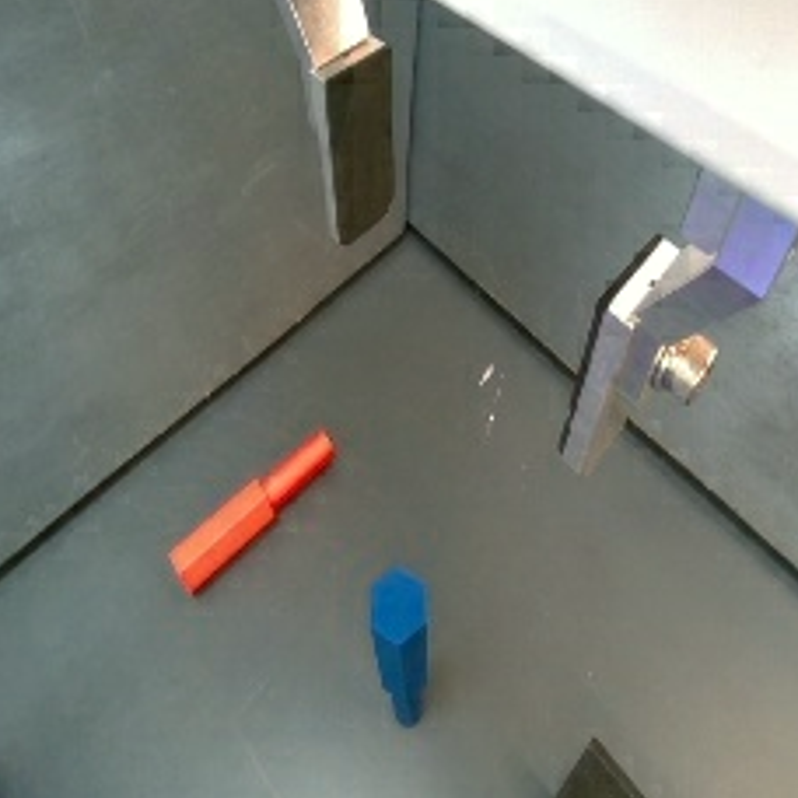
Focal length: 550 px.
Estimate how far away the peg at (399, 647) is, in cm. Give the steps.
Actual span ≈ 1.8 cm
Edge pixels: (376, 647), (425, 647)
Apparent span = 425 − 376 = 49 px
Distance from the camera = focal length × actual span / apparent span = 550 × 1.8 / 49 = 20.2 cm
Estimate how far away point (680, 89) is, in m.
0.068
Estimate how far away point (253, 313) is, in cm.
37.5
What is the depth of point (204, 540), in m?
0.299
